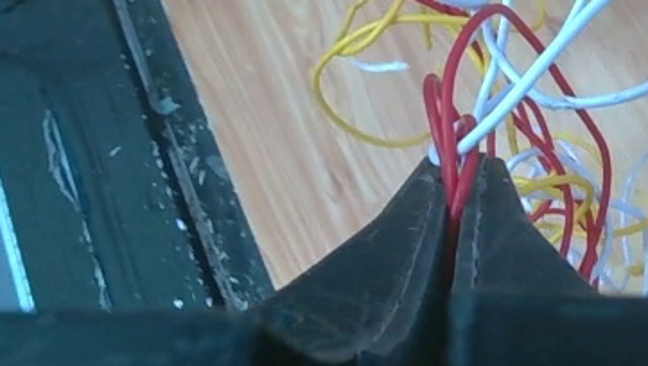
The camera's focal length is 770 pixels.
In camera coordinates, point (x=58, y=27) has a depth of 54cm.
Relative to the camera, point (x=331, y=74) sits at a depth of 43cm.
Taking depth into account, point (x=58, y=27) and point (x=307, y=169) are 22cm apart.
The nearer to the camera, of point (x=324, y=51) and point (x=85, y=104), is point (x=324, y=51).
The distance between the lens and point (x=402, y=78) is 40cm.
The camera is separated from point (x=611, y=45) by 34cm.
